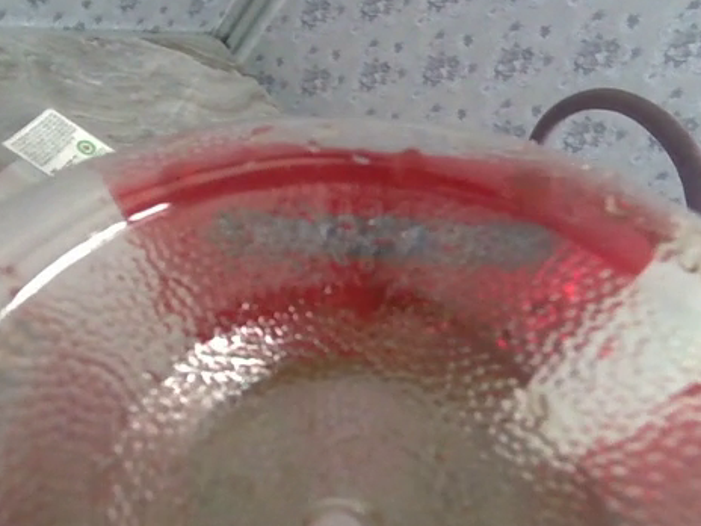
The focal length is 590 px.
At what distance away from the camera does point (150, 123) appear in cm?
55.4

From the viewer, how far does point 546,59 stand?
0.671 metres

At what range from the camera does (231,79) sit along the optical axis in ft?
2.341

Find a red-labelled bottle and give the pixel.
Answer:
(339, 386)

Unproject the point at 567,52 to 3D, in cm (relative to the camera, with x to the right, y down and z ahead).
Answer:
(23.8, -23.2, 65.9)

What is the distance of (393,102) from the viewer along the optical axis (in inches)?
29.97

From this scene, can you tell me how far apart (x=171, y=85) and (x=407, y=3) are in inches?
11.99

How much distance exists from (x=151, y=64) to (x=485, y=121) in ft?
1.282

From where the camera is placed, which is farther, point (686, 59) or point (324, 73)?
point (324, 73)

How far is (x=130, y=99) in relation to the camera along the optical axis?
0.557m

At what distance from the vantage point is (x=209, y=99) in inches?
25.62

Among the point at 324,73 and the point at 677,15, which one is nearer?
the point at 677,15

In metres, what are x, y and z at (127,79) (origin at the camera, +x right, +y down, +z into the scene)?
(-0.222, -0.183, 0.573)

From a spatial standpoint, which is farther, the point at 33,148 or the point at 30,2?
the point at 30,2

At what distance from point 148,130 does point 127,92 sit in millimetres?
51

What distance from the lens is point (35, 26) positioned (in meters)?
0.555

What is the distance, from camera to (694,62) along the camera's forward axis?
1.996 ft

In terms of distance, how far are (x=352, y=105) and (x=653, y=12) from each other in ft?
1.164
